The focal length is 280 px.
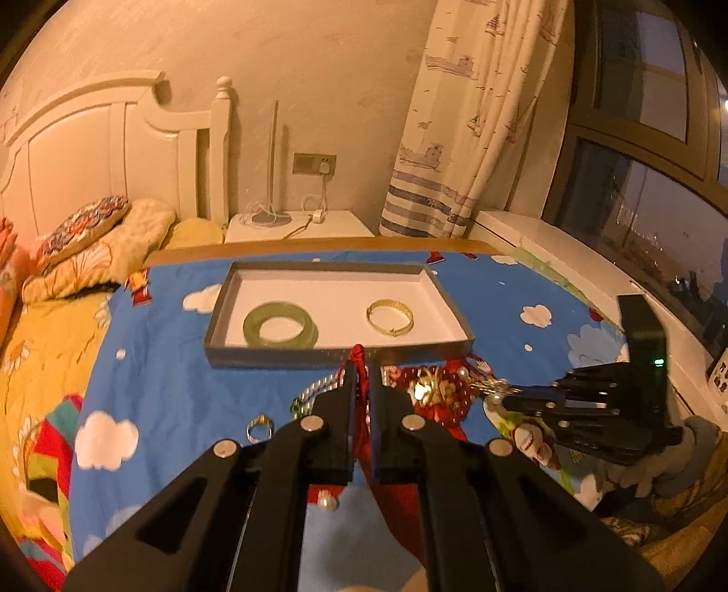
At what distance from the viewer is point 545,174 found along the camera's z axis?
2.651 ft

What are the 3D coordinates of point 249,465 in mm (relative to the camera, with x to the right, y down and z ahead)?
(-32, 47, 65)

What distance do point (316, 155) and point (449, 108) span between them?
0.552 m

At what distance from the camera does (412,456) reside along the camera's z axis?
0.226 ft

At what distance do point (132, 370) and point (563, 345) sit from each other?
0.580 meters

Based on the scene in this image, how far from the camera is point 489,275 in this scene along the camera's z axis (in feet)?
1.704

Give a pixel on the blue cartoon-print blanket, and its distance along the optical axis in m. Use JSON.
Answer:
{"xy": [173, 387], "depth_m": 0.216}

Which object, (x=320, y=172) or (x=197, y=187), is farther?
(x=320, y=172)

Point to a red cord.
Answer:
[360, 360]

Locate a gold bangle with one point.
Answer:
[390, 318]

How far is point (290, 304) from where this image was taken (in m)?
0.318

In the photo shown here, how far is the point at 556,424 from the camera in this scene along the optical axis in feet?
0.549

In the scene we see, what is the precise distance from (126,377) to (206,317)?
0.129m

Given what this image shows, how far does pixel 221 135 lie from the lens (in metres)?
0.786

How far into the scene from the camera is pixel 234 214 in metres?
1.037

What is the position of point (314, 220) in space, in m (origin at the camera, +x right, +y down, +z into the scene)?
(-0.179, -0.292, 1.006)

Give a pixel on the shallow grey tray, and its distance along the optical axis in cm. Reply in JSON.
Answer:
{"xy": [338, 354], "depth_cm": 26.6}

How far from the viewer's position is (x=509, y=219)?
2.436 feet

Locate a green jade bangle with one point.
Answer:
(281,330)

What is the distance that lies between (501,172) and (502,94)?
0.263 metres

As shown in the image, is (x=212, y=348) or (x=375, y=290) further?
(x=375, y=290)

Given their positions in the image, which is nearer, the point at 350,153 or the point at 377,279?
the point at 377,279
